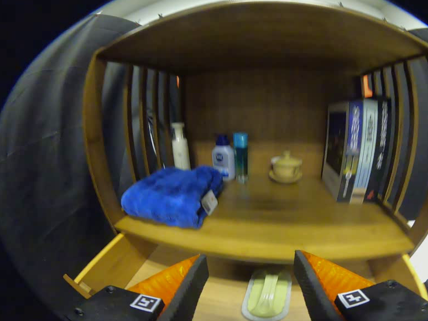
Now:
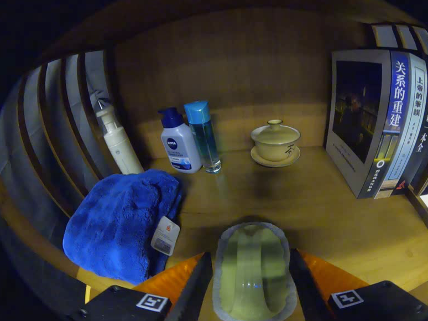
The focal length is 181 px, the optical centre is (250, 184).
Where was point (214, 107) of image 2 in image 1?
[249, 140]
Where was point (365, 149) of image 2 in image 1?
[339, 167]
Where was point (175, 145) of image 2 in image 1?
[221, 158]
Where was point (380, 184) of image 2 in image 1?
[351, 191]
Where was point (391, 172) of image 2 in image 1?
[358, 182]
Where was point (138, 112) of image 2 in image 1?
[196, 133]
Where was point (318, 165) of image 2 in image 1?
[313, 184]
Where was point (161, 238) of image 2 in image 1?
[207, 202]
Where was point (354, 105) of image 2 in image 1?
[335, 142]
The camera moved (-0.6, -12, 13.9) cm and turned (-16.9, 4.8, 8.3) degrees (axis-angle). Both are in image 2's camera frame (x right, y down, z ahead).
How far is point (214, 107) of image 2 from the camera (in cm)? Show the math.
Match in image 1: (249, 140)
Lens distortion: too large to triangulate
Depth by eye ≈ 31.8 cm
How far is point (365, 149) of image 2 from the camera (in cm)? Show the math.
Match in image 1: (339, 167)
Lens distortion: too large to triangulate
Depth by eye ≈ 20.8 cm
